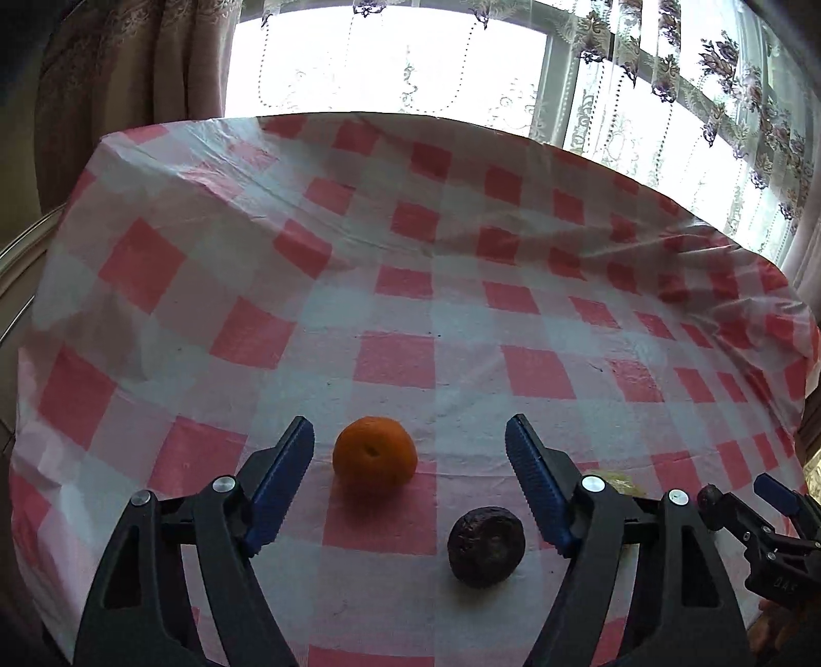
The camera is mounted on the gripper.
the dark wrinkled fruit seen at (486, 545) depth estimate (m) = 0.114
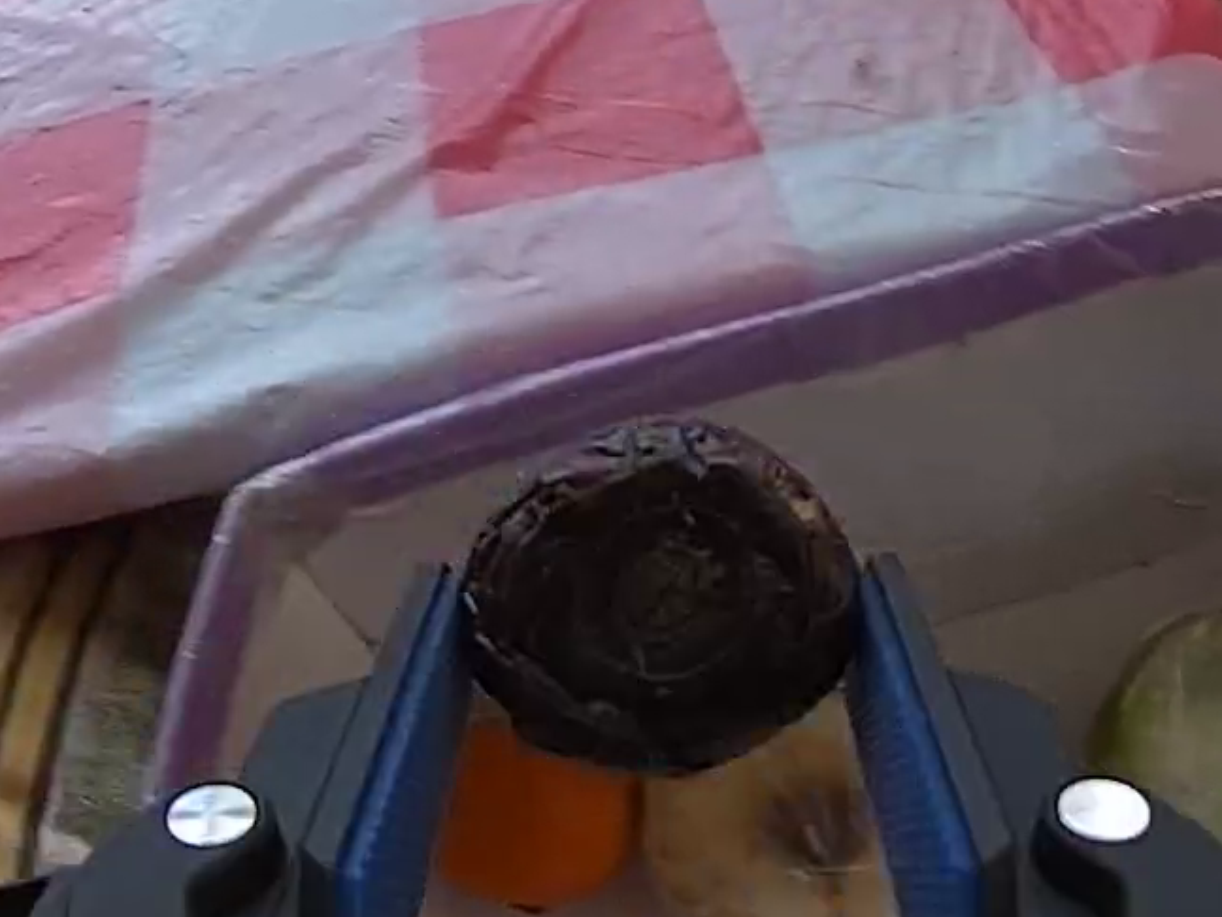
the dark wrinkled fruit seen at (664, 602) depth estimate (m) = 0.110
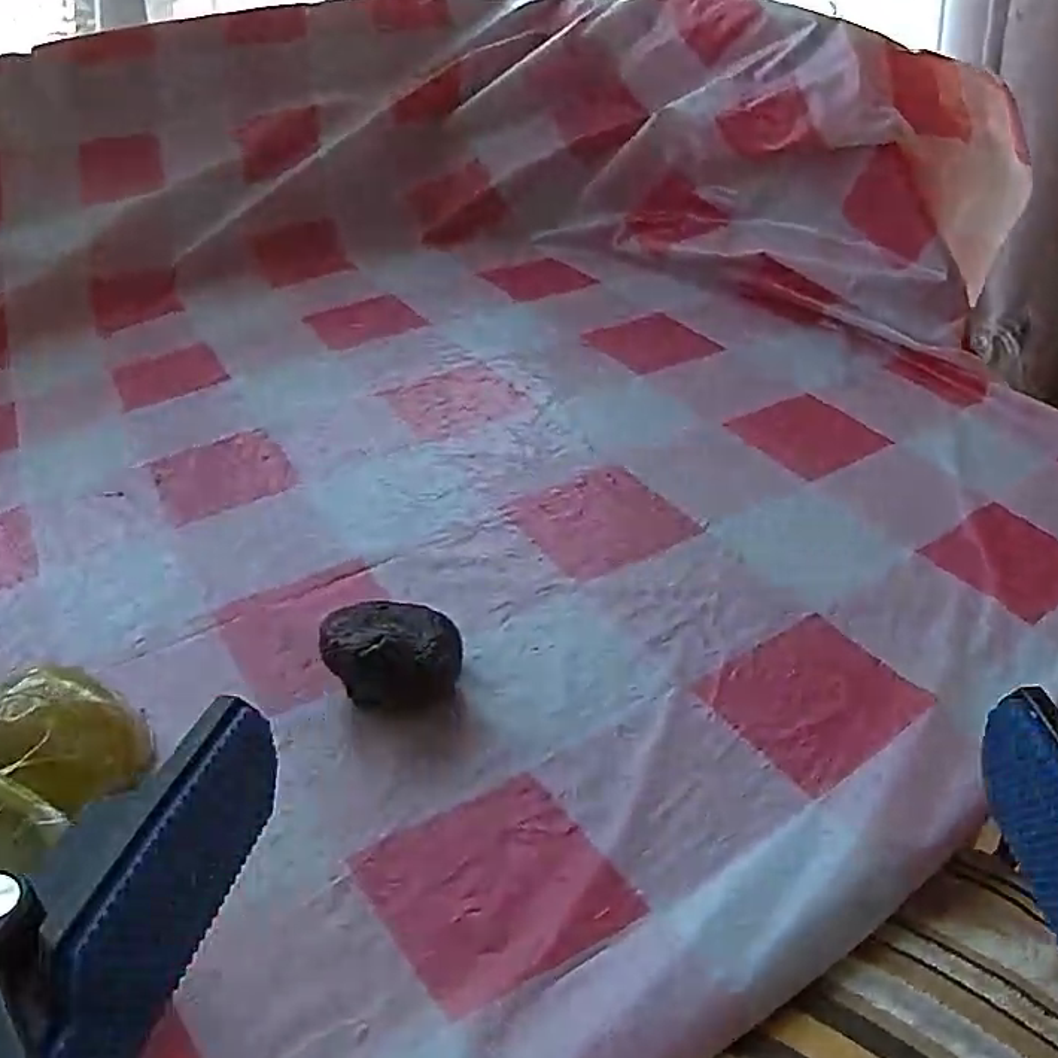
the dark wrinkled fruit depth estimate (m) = 0.241
